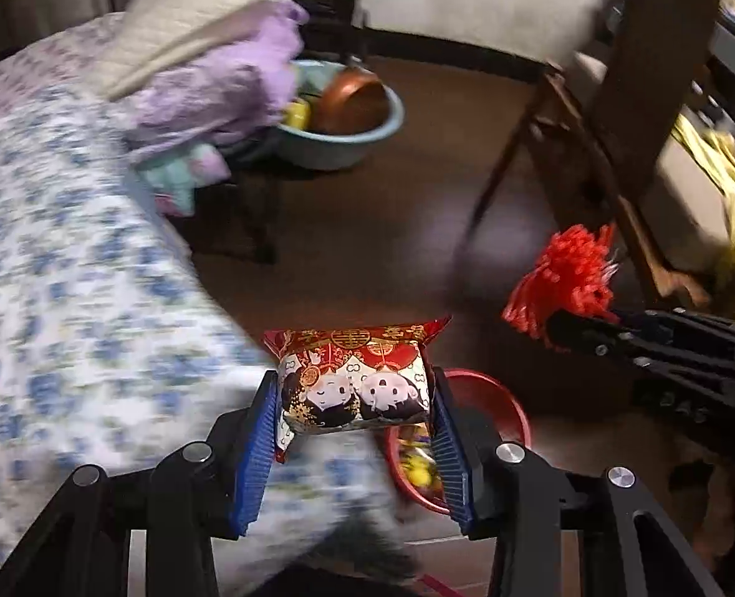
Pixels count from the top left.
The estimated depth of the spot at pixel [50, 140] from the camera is 22 cm.
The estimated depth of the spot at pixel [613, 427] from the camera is 70 cm.
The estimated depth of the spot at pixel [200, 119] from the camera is 44 cm.
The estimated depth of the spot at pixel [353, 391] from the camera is 11 cm.
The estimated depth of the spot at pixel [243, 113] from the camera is 47 cm.
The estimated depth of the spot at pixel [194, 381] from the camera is 16 cm.
